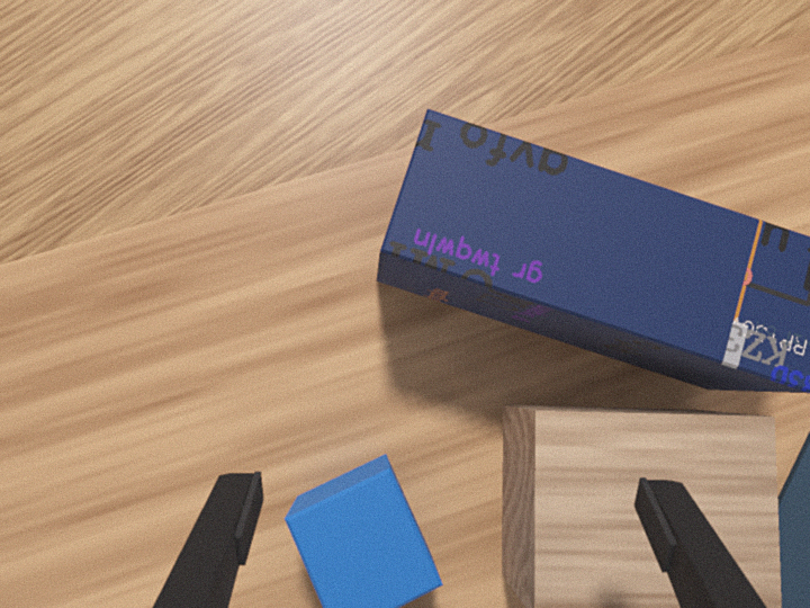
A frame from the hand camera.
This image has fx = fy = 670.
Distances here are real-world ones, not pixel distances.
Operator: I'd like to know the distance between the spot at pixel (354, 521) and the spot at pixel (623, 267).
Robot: 102 mm.
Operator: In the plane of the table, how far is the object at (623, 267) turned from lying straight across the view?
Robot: 18 degrees.
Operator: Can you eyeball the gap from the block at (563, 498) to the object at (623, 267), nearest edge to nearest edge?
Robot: 8 mm.
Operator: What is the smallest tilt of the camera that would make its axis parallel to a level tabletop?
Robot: 83 degrees.
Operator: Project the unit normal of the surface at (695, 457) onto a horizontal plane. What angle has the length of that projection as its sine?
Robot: 0 degrees.
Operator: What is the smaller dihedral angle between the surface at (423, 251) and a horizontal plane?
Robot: 0 degrees.
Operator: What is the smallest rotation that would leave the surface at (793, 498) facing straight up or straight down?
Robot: 0 degrees.
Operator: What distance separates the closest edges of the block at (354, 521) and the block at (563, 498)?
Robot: 24 mm.
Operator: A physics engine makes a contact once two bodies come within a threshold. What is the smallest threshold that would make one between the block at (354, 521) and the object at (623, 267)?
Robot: 55 mm.
